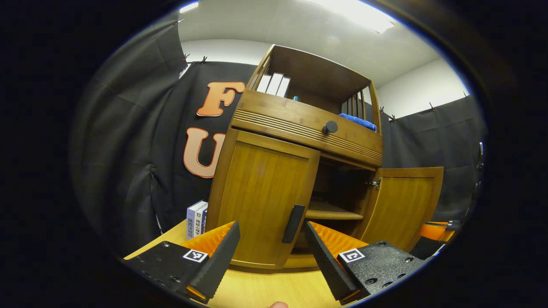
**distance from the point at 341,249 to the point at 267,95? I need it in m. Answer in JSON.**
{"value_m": 0.417}

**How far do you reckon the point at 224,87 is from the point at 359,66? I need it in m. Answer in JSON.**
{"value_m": 1.952}

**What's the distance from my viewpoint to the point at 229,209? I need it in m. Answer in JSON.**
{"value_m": 0.325}

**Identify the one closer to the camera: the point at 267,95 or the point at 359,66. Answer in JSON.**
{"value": "point at 267,95"}

